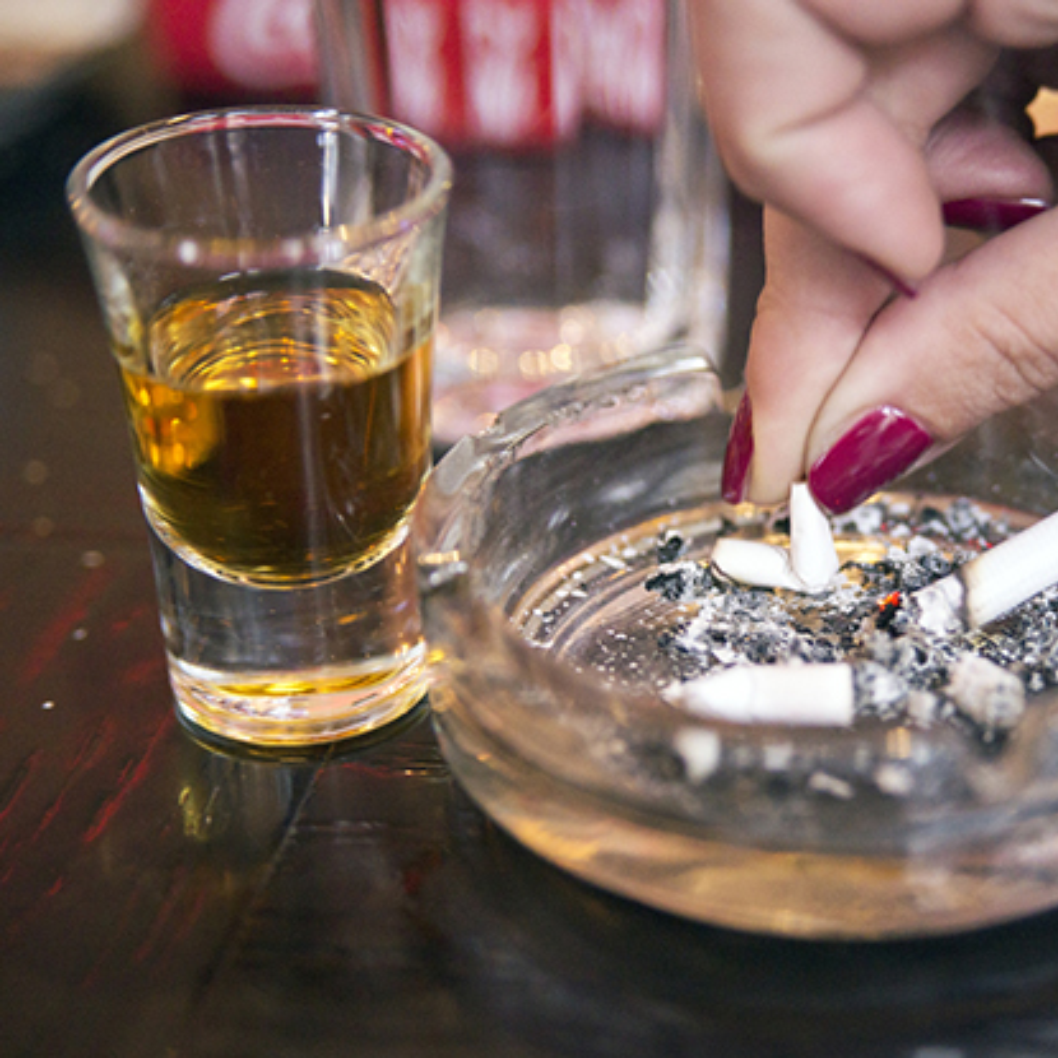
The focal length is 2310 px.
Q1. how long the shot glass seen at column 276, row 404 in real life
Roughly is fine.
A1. Around 76mm.

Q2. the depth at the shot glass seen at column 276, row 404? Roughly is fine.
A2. Around 268mm.

